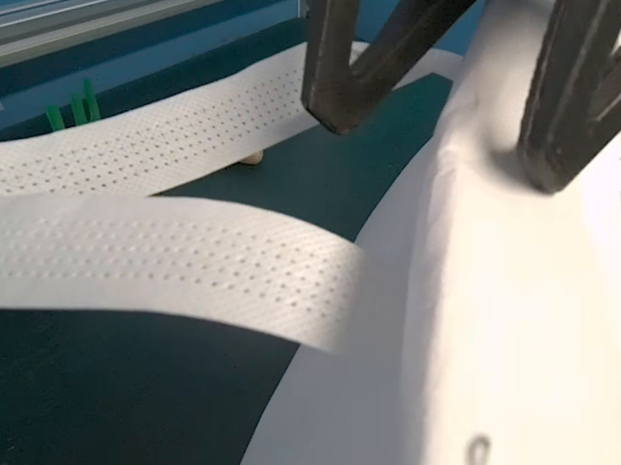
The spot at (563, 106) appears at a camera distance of 76 millimetres.
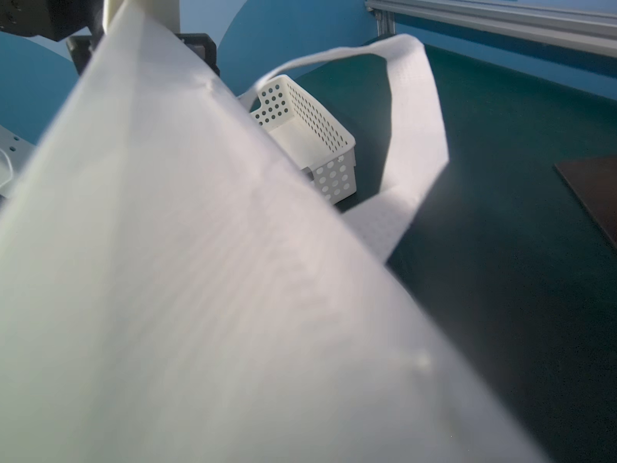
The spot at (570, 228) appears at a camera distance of 267 millimetres.
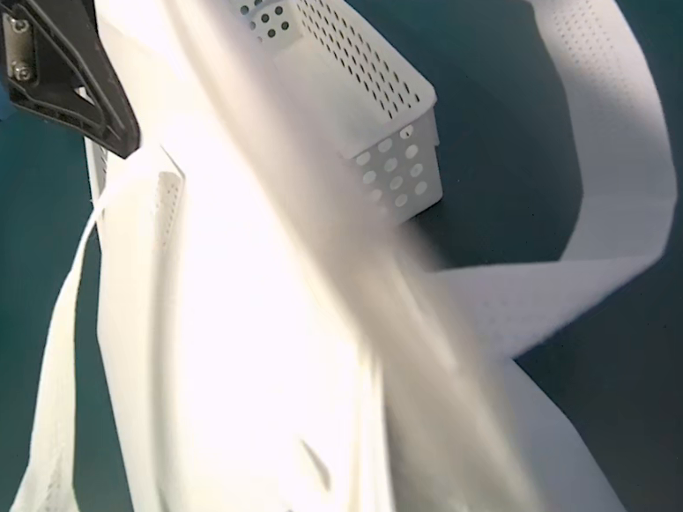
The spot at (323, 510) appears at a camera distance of 86 millimetres.
